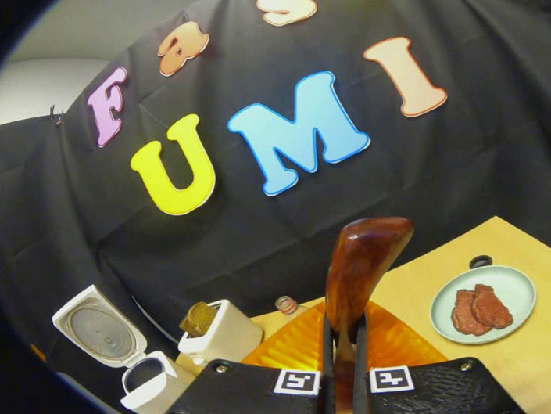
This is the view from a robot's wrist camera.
> depth check: the surface at (x=389, y=182) vs the surface at (x=369, y=366), which is farther
The surface at (x=389, y=182).
> I'm checking: the surface at (x=237, y=185) further than 40 centimeters from the camera?
Yep.
> Could you estimate how far the surface at (x=244, y=27) is from the camera? Roughly is fine.
65 centimeters.
